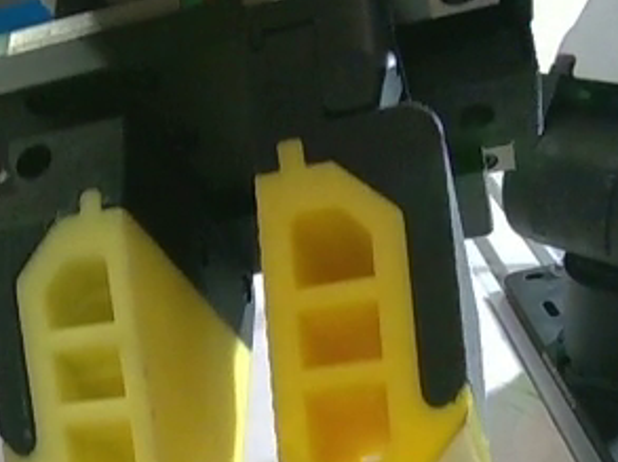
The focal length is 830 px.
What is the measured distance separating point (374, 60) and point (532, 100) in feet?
0.125

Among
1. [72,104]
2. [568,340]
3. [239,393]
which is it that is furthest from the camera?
[568,340]

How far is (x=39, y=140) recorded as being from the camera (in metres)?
0.131

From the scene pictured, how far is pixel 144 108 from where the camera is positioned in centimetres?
13.3

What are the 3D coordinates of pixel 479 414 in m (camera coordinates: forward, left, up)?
(0.116, -0.024, -0.026)

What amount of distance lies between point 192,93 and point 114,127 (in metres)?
0.013

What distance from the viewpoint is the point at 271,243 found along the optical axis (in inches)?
4.40

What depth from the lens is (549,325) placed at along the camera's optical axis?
0.450 meters

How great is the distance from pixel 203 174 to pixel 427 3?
0.048 m

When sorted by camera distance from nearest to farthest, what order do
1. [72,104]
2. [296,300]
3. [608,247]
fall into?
[296,300] → [72,104] → [608,247]

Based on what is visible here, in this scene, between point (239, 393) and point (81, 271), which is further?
point (239, 393)

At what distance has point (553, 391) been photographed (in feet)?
1.359

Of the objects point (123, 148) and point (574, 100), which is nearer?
point (123, 148)

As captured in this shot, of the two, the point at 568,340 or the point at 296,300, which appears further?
the point at 568,340

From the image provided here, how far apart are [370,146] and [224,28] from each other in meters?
0.030

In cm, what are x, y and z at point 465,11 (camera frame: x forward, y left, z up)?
(13.3, -2.4, 3.4)

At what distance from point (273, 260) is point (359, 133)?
0.067 feet

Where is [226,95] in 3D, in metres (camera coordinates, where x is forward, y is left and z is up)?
(0.131, 0.013, 0.021)

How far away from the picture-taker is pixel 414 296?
107mm

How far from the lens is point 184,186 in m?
0.146

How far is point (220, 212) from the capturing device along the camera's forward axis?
0.159 meters

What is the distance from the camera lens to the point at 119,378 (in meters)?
0.120
